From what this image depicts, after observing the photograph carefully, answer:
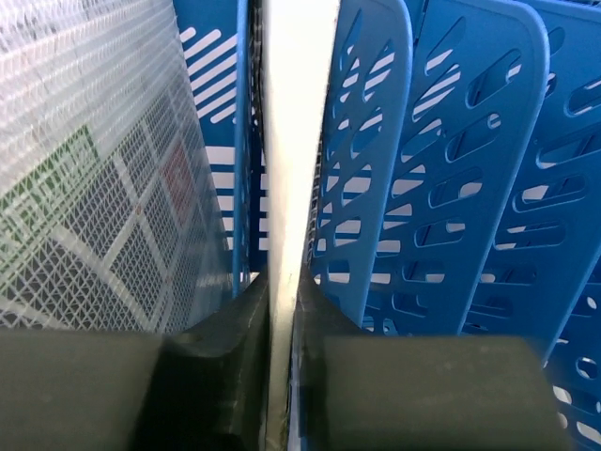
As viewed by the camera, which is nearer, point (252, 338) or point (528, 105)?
point (252, 338)

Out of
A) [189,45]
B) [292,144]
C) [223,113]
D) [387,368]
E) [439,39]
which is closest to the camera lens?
[387,368]

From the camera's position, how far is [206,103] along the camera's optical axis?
230 mm

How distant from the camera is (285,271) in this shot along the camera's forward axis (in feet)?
0.278

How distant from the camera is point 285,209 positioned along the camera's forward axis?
0.079 m

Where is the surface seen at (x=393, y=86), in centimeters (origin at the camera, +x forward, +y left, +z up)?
(12.8, -3.3, 5.0)

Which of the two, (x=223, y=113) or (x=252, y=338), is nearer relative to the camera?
(x=252, y=338)

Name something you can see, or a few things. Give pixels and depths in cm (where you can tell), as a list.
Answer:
- rack (452, 187): 18.0 cm
- mesh-patterned clear pouch (93, 187)

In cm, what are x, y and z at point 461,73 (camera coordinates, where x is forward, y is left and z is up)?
(17.0, -7.5, 7.3)

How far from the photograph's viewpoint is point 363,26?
0.151 metres

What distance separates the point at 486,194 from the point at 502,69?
51mm

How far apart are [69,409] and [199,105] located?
0.226 metres

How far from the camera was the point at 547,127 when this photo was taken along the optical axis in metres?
0.183

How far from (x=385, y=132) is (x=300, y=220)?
7.0 centimetres

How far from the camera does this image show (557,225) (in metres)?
0.181

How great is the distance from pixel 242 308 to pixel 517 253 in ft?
0.574

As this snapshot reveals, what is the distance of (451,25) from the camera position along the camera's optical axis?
0.582 feet

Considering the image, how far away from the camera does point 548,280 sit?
18.6 cm
